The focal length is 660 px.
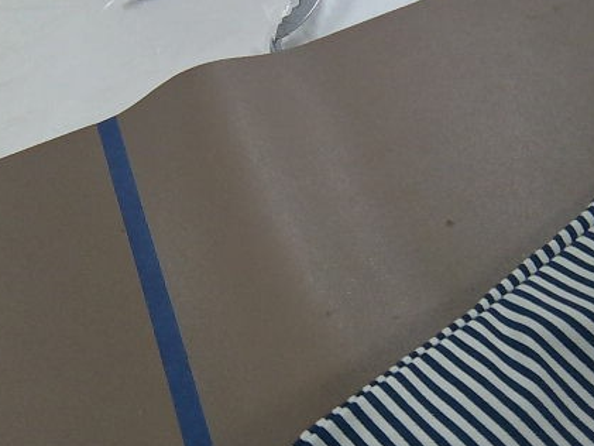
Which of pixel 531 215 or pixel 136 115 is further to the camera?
pixel 136 115

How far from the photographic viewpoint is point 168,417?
242 mm

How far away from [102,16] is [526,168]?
35.7cm

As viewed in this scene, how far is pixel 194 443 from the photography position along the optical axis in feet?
0.773

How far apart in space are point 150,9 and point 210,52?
70 mm

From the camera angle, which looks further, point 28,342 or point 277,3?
point 277,3

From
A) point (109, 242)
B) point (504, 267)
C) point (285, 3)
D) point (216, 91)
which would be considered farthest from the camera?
point (285, 3)

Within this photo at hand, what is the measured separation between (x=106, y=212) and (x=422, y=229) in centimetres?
13.7

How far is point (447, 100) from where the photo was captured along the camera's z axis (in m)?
0.296

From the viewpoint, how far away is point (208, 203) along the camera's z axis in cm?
28.4

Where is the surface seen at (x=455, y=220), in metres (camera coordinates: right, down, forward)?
(0.064, -0.001, 0.267)

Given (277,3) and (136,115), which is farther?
(277,3)

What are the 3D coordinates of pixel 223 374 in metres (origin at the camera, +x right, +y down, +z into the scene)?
(-0.028, 0.058, 0.247)

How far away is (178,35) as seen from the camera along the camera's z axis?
0.480 metres

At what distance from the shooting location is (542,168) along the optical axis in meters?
0.274

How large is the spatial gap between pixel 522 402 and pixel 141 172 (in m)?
0.184

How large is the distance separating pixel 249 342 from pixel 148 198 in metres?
0.083

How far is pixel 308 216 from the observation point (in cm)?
27.6

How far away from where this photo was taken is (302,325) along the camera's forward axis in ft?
0.829

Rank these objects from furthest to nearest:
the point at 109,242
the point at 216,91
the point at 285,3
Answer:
the point at 285,3 → the point at 216,91 → the point at 109,242

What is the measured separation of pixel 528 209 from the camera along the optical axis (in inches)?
10.47

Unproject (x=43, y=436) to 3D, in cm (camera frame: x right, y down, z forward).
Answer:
(-9.6, 8.1, 24.3)

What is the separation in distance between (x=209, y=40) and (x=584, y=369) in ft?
1.147
